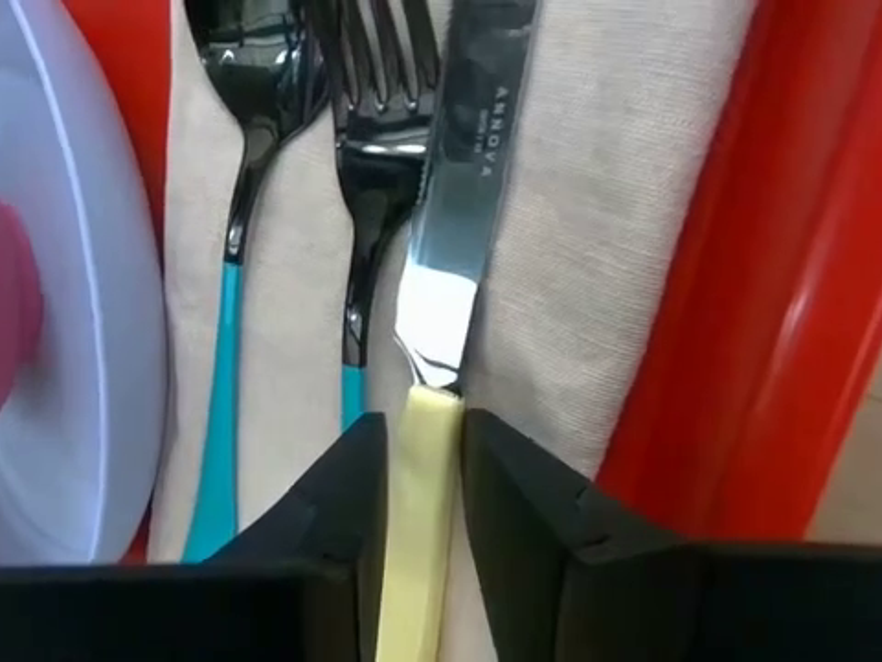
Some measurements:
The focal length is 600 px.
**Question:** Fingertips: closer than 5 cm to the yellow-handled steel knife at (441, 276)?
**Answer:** Yes.

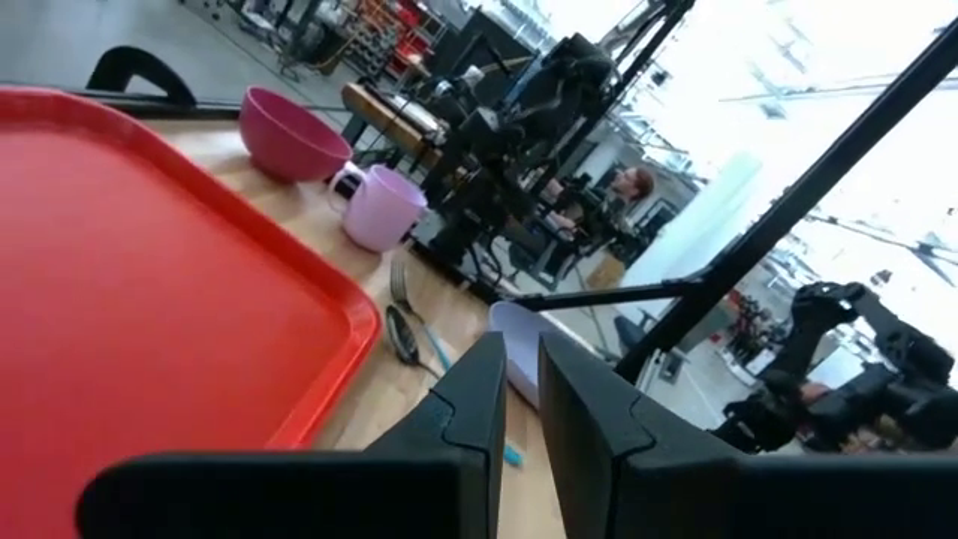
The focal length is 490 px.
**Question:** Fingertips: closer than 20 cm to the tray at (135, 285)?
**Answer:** No.

